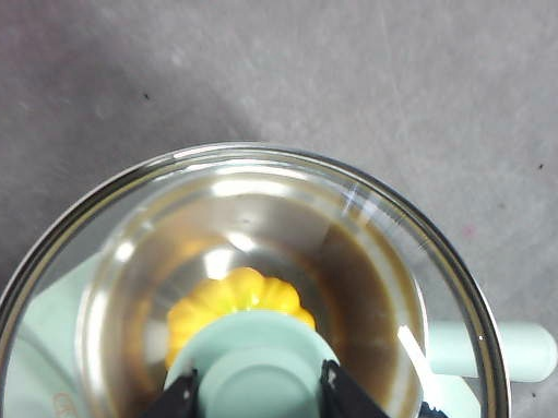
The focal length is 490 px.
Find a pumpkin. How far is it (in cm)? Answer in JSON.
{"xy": [230, 299], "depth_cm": 18.4}
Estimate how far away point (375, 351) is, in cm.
17.2
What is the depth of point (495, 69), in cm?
42.5
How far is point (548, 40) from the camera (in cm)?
43.8
